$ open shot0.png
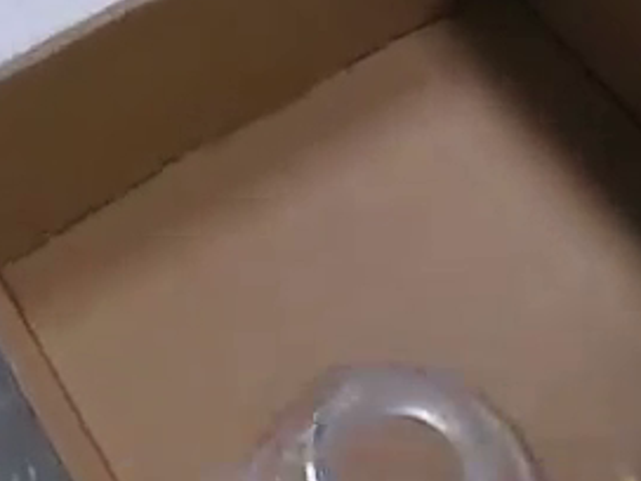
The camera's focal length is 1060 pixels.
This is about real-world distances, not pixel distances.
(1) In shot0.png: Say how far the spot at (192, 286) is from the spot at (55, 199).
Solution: approx. 4.1 centimetres
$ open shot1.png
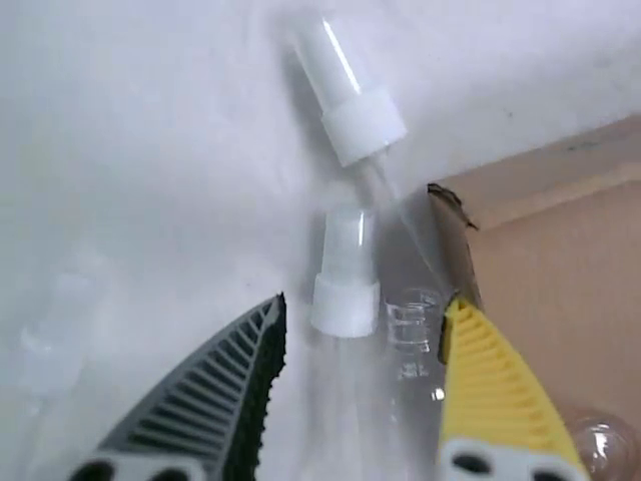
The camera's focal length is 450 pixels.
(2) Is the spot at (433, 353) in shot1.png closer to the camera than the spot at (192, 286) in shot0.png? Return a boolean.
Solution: true
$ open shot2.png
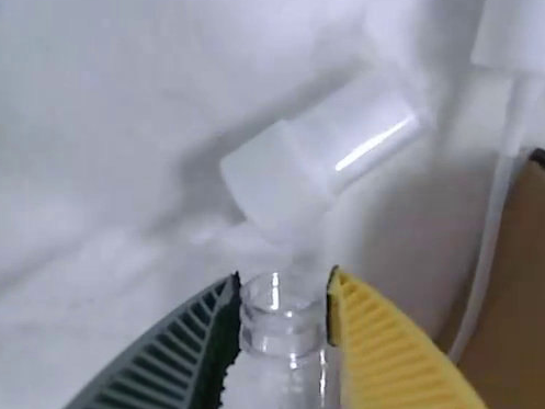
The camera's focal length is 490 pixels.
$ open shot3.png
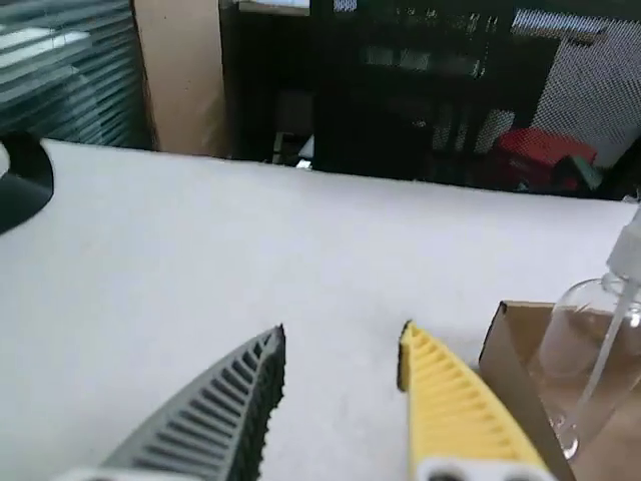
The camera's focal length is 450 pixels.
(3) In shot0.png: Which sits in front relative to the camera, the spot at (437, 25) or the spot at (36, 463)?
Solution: the spot at (36, 463)
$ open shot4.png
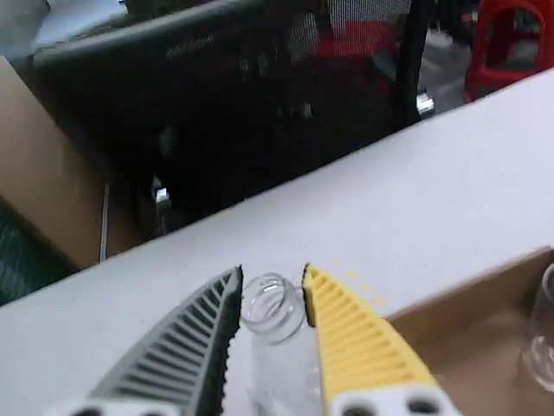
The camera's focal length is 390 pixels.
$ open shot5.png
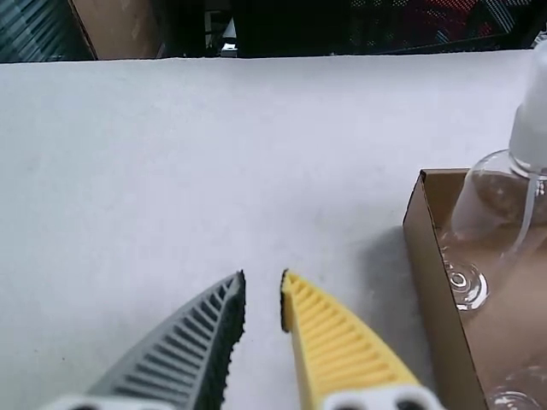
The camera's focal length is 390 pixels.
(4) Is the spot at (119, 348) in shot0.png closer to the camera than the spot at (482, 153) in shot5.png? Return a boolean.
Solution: true
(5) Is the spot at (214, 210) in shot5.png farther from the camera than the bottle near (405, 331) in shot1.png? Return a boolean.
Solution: true
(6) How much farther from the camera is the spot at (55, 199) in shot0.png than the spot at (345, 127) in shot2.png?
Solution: 15.7 centimetres
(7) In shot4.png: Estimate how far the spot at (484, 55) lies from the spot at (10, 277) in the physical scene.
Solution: approx. 193.4 centimetres
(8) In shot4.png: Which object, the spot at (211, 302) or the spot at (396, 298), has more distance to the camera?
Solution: the spot at (396, 298)
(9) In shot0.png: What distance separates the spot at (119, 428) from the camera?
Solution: approx. 25.7 centimetres
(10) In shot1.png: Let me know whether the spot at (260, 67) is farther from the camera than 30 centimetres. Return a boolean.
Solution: false
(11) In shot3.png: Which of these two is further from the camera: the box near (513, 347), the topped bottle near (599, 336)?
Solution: the box
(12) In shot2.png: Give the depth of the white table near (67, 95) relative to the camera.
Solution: approx. 12.1 centimetres
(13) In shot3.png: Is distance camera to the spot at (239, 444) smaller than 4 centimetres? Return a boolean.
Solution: false
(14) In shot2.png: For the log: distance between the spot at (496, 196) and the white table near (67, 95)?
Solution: approx. 11.0 centimetres
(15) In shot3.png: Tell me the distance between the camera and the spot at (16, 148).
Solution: approx. 46.2 centimetres
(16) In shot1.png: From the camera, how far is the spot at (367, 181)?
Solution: approx. 16.4 centimetres
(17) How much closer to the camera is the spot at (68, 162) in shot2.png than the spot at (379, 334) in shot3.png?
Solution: 17.1 centimetres
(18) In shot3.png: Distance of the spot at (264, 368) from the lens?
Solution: approx. 10.8 centimetres
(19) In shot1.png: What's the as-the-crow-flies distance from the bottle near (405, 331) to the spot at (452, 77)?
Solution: approx. 9.3 centimetres
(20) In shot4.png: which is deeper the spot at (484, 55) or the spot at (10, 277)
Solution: the spot at (484, 55)
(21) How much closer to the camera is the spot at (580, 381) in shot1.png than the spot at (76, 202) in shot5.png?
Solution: 12.9 centimetres
